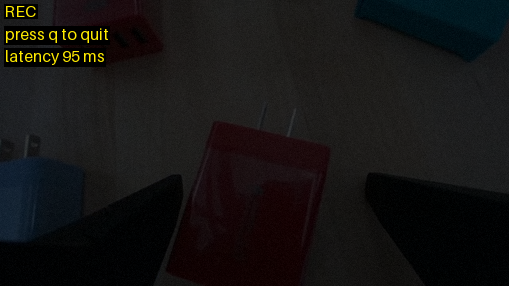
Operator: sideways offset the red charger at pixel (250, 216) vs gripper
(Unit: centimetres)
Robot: 1.1 cm to the left.
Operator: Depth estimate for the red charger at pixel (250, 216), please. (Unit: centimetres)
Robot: 8.7 cm.
